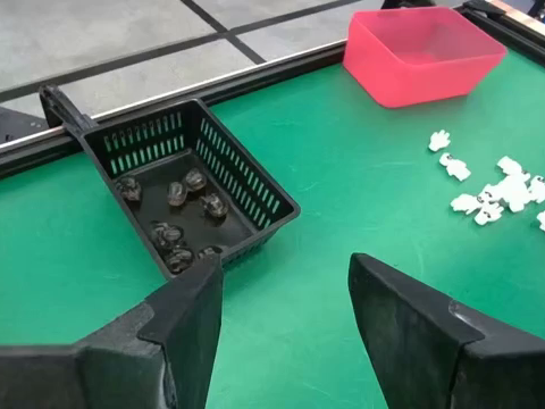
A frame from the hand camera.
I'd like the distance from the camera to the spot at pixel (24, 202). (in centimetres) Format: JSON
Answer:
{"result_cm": 31.0}
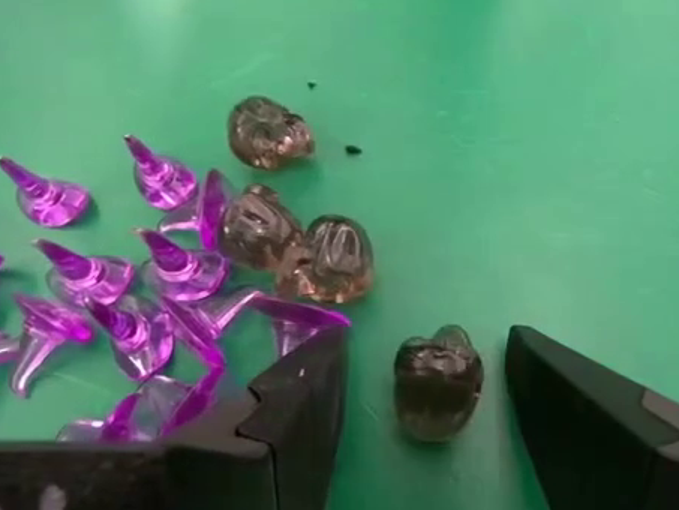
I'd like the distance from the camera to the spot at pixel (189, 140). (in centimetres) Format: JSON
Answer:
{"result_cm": 15.6}
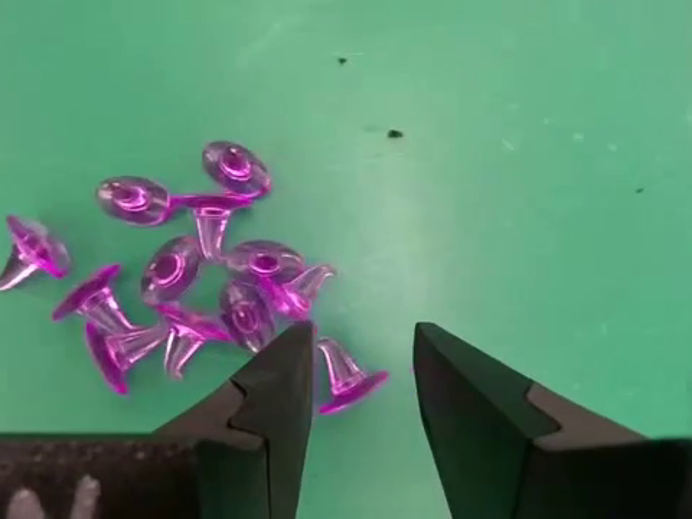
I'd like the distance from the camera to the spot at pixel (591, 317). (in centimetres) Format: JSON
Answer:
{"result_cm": 16.7}
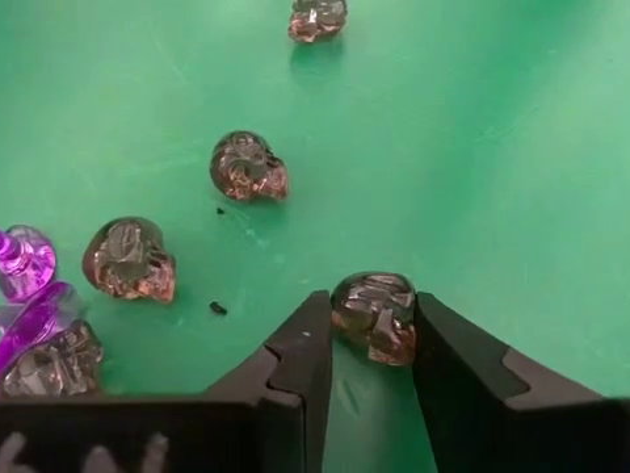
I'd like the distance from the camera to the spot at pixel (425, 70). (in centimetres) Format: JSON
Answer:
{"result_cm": 16.4}
